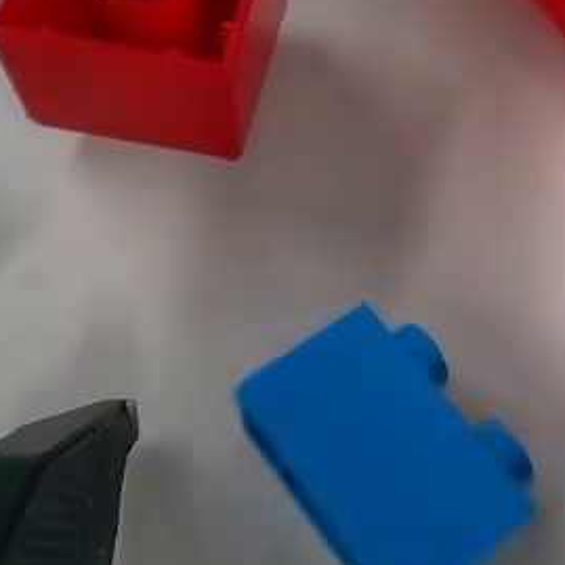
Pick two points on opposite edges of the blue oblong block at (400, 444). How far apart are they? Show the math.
True span ~ 2.1 cm
Edge pixels: (307, 513), (454, 406)
Span in the image = sqrt((454 - 307)**2 + (513 - 406)**2) = 182 px
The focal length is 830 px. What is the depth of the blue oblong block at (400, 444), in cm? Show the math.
Depth = focal length * true span / span in the image = 830 * 2.1 / 182 = 9.6 cm
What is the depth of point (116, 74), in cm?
10.6
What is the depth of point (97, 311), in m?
0.12
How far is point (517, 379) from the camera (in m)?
0.12
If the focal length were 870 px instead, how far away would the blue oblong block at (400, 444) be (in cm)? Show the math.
Depth = focal length * true span / span in the image = 870 * 2.1 / 182 = 10.0 cm
